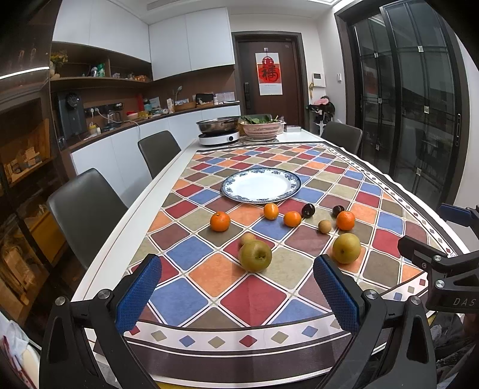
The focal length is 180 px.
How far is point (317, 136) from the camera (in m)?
1.07
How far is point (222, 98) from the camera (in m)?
2.12
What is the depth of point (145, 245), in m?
0.34
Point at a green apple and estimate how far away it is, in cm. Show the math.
Pixel: (255, 253)
Edges: (239, 259), (271, 253)
Apparent size = √((271 - 239)² + (259 - 253)²) = 33 px
Real size ≈ 4.8 cm
Distance = focal length × real size / apparent size = 180 × 4.8 / 33 = 26.2 cm
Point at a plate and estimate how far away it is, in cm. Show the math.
Pixel: (257, 185)
Edges: (221, 185), (300, 185)
Apparent size = 300 - 221 = 79 px
Real size ≈ 21.7 cm
Distance = focal length × real size / apparent size = 180 × 21.7 / 79 = 49.4 cm
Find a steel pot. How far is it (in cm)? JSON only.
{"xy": [213, 126], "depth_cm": 97.4}
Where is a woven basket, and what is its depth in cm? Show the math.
Pixel: (257, 131)
Edges: (244, 131), (279, 130)
Apparent size = √((279 - 244)² + (131 - 130)²) = 35 px
Real size ≈ 19.8 cm
Distance = focal length × real size / apparent size = 180 × 19.8 / 35 = 101.8 cm
